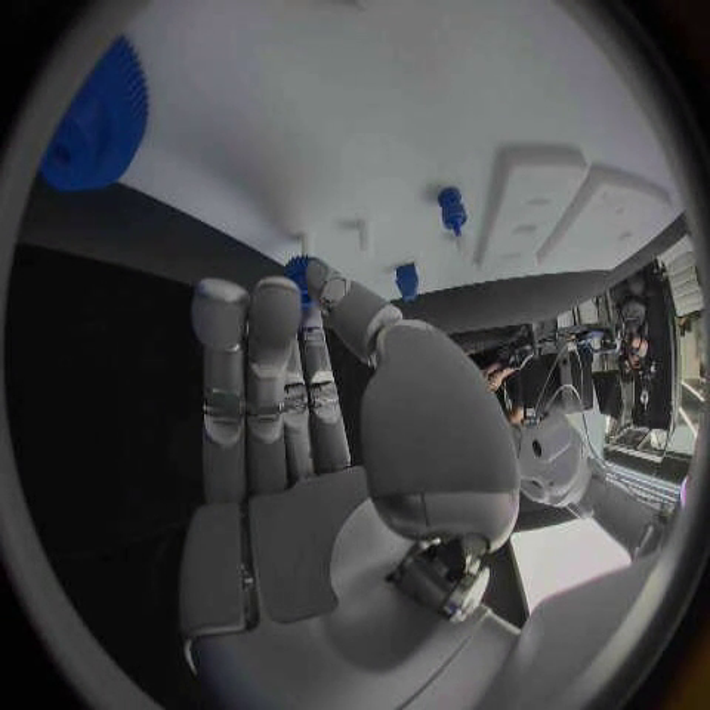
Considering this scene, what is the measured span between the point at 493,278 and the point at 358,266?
164 mm

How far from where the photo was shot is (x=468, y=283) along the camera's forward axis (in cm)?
20.9

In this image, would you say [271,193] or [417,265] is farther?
[417,265]

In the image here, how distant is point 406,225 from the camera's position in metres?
0.122

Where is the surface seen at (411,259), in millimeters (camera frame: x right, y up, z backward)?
(56, 68, -165)

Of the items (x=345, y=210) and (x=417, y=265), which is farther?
(x=417, y=265)

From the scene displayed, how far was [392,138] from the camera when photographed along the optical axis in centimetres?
6.5

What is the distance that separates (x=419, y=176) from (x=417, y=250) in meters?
0.070

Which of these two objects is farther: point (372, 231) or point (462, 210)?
point (372, 231)

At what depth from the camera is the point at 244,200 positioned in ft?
0.288

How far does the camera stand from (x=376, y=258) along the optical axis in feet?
0.530

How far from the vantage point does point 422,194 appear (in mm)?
95

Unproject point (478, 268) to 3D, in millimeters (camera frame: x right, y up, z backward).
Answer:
(133, 71, -173)

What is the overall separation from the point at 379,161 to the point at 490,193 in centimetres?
7.0

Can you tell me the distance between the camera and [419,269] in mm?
183

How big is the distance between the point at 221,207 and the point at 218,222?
0.042ft

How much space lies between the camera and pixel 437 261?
167 millimetres
